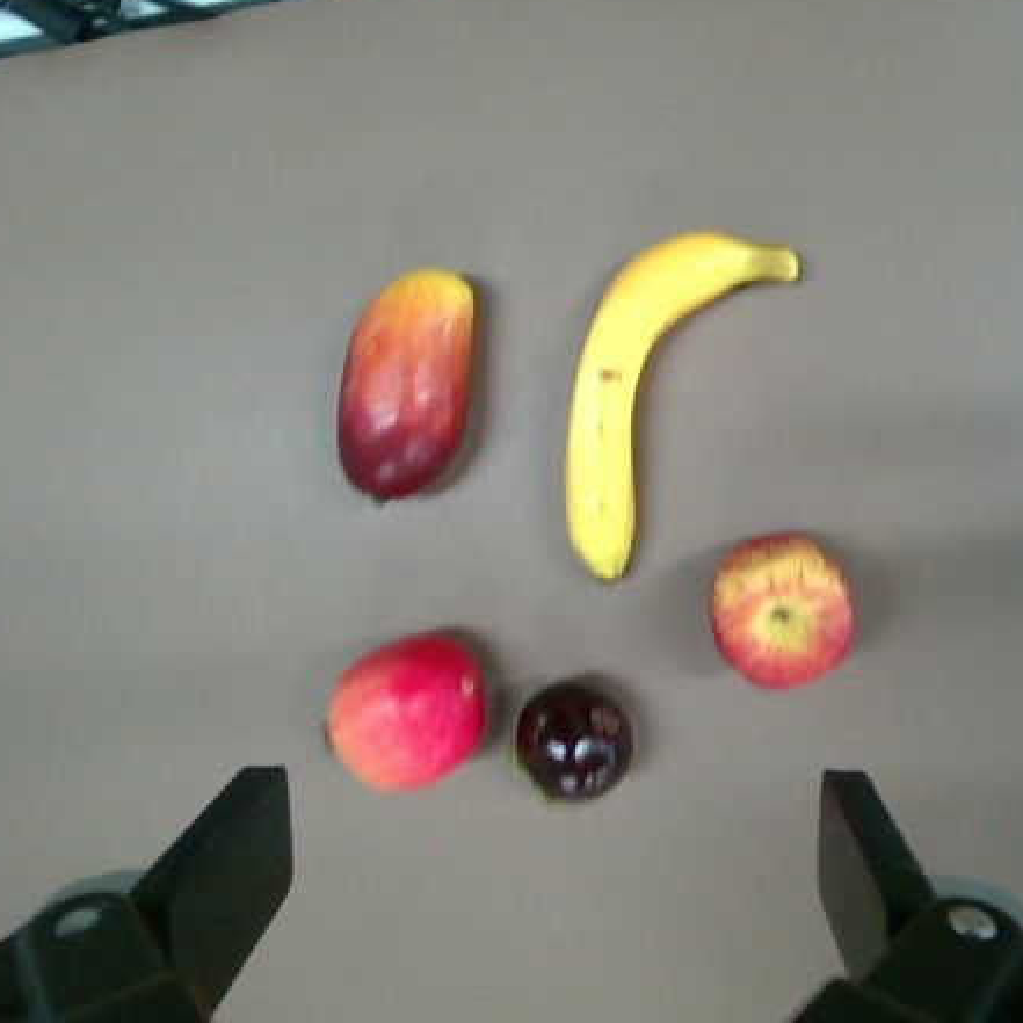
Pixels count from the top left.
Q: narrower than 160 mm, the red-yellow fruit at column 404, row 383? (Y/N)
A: Y.
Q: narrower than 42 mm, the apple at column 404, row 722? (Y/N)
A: N.
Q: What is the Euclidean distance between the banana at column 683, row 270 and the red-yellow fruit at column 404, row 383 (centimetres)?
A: 15 cm.
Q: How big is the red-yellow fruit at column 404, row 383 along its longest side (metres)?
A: 0.12 m.
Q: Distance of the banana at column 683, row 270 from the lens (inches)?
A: 18 in.
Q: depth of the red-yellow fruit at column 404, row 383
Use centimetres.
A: 44 cm.
